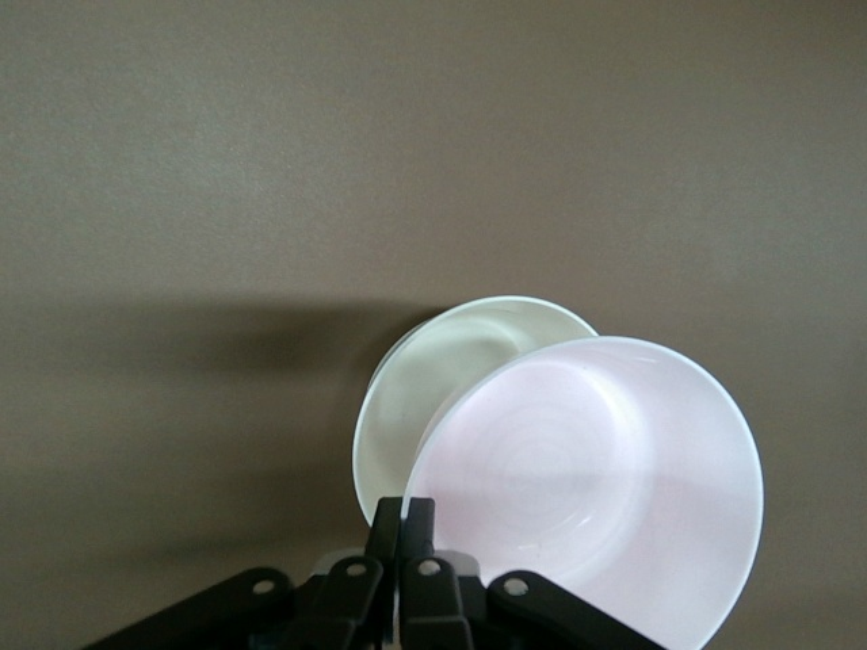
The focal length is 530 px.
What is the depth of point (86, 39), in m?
0.180
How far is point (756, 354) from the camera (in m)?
0.300
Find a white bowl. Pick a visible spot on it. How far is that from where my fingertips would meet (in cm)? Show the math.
Where the fingertips would meet: at (404, 529), depth ≈ 16.4 cm
White bowl: at (427, 386), depth ≈ 23.7 cm
Ahead = object depth − fingertip depth = 23.7 − 16.4 = 7.3 cm
Right of the fingertips ≈ 0.6 cm
Down from the fingertips ≈ -3.7 cm
Distance = √(ahead² + right² + down²) = √(7.3² + 0.6² + (-3.7)²) = 8.2 cm
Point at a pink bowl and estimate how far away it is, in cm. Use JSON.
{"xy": [596, 474], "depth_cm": 19.7}
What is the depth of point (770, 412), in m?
0.310
